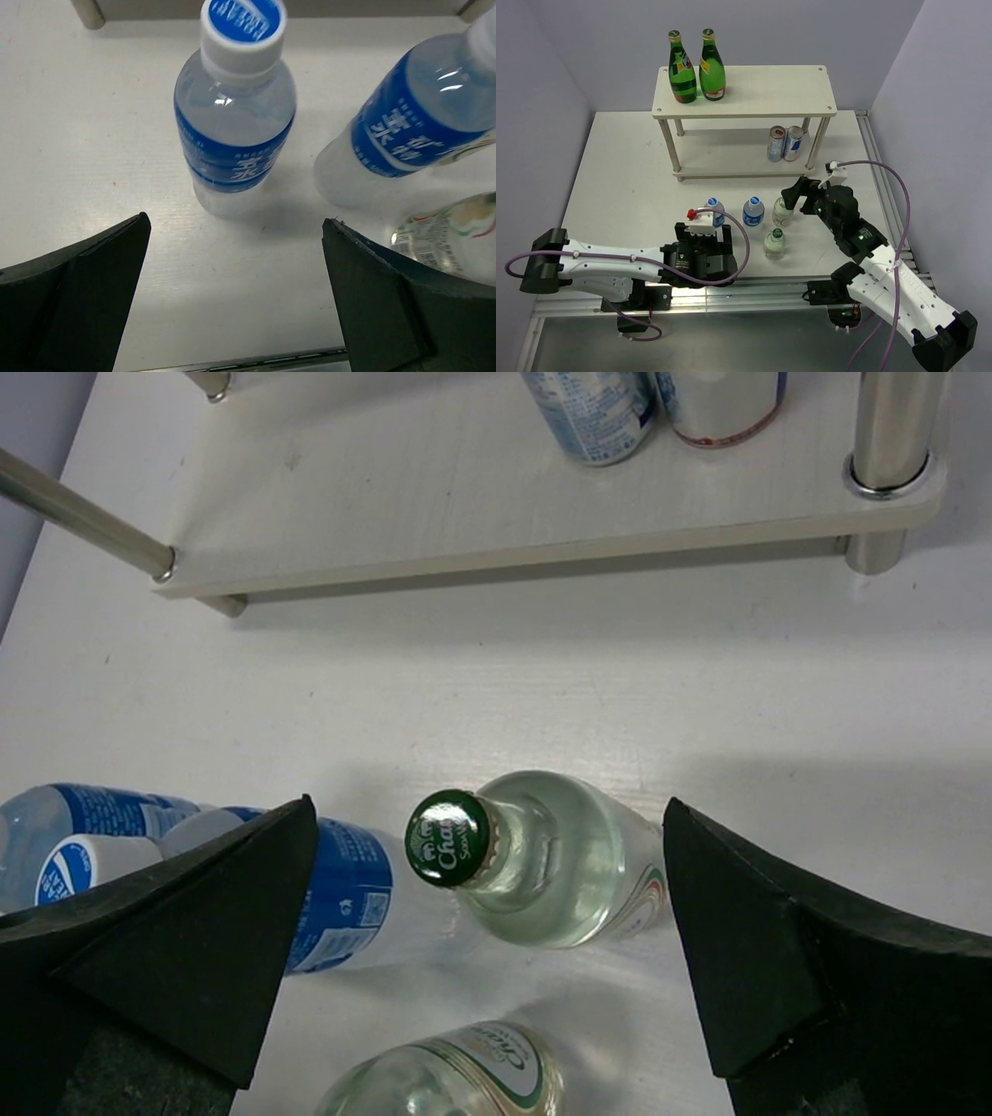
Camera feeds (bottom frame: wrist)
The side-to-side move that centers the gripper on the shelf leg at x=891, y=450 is 14.2 centimeters to the right.
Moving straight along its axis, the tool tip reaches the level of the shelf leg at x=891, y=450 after 13.9 centimeters.
